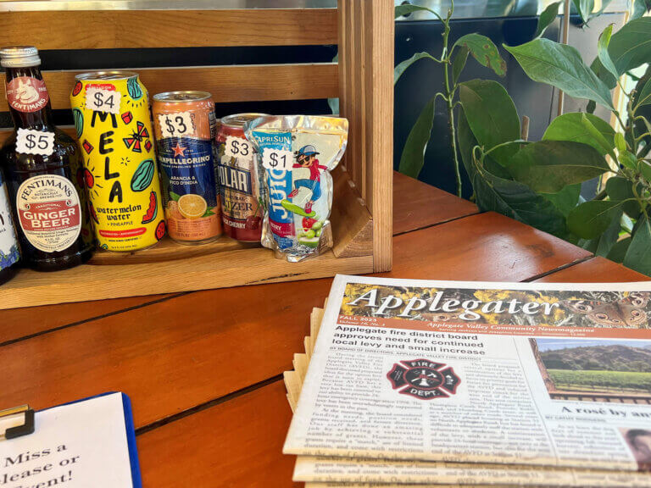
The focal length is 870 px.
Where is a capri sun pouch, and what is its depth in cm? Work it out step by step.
Location: (298, 180)
Edge pixels: (297, 261), (298, 115)
Apparent size = √((298 − 297)² + (261 − 115)²) = 146 px
True size ≈ 13.5 cm
Depth = focal length × true size ÷ apparent size = 870 × 13.5 ÷ 146 = 80.4 cm
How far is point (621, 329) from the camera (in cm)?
70.1
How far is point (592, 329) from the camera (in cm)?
70.2
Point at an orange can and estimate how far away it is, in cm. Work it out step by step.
Location: (187, 164)
Edge pixels: (180, 91), (196, 242)
Apparent size = √((196 − 180)² + (242 − 91)²) = 152 px
True size ≈ 14.4 cm
Depth = focal length × true size ÷ apparent size = 870 × 14.4 ÷ 152 = 82.4 cm
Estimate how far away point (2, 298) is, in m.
0.789
